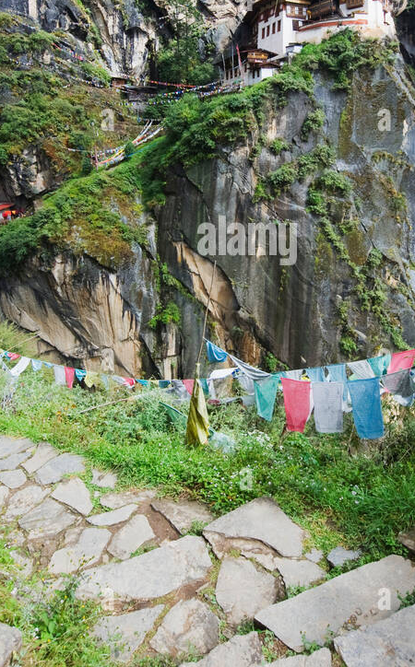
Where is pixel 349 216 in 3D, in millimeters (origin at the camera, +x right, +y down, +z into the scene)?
(5001, -4177, 15715)

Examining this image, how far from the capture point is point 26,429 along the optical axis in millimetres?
6468

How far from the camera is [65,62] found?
1954cm

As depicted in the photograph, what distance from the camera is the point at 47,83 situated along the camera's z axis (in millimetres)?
18849

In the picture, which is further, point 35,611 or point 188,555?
point 188,555

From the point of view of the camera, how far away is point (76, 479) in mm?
5305

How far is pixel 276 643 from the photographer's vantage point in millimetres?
3033

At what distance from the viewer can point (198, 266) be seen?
16.4 metres

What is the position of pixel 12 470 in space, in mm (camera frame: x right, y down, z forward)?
(-2125, 1457, 5615)

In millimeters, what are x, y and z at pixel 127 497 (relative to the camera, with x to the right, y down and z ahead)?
(-758, 1569, 4941)

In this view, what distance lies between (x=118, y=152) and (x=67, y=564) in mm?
17743

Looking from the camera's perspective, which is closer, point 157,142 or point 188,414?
point 188,414

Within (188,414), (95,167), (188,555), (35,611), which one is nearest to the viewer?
(35,611)

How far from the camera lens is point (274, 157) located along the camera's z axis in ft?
51.9

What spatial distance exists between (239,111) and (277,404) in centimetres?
1220

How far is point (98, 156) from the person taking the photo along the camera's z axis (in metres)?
18.6

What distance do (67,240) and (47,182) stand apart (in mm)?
4053

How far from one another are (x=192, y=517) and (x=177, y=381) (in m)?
2.95

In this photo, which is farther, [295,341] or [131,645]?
[295,341]

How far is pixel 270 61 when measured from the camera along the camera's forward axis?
2028 centimetres

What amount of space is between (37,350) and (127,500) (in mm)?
12938

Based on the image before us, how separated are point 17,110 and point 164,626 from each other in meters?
19.7

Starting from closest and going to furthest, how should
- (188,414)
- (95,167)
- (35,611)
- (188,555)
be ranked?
1. (35,611)
2. (188,555)
3. (188,414)
4. (95,167)
